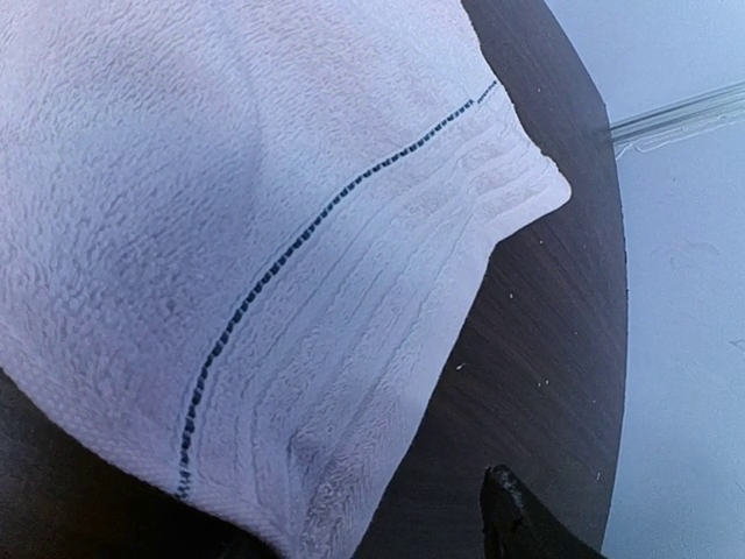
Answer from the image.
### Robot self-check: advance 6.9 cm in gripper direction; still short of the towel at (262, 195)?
no

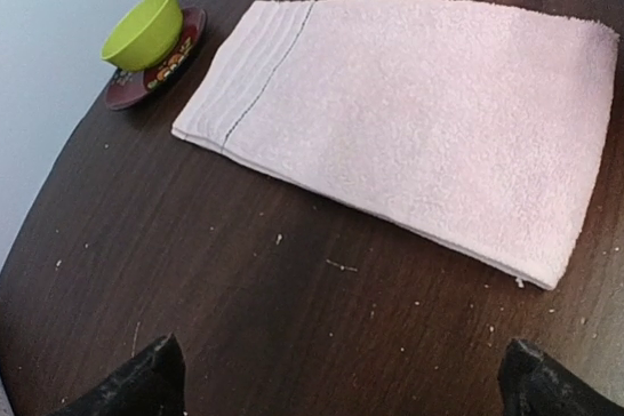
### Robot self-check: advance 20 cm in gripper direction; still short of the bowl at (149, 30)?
yes

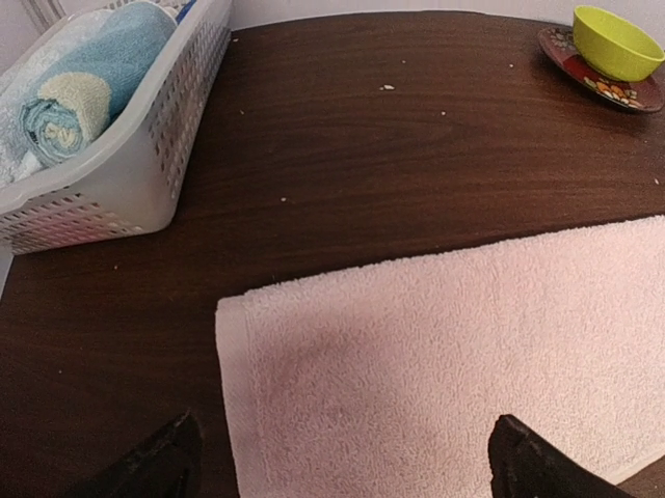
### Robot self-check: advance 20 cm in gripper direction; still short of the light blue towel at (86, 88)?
no

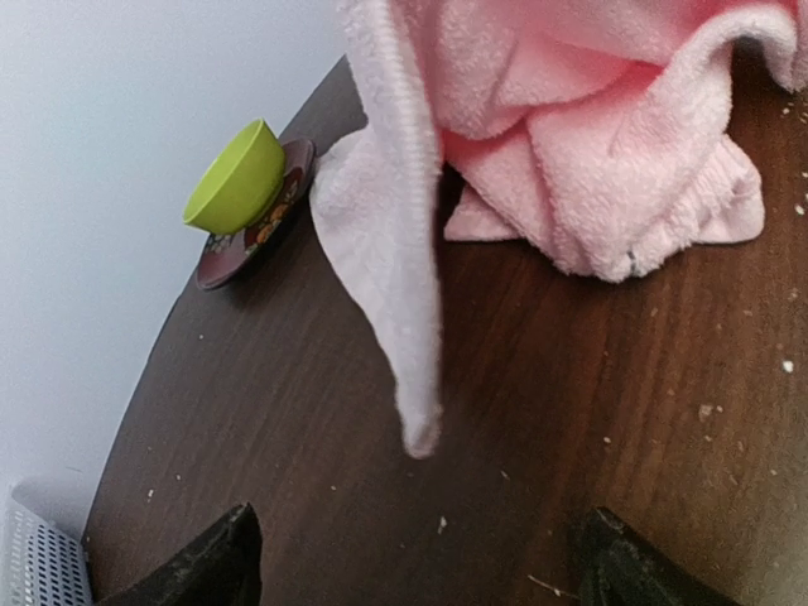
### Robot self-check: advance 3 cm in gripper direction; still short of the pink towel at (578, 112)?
yes

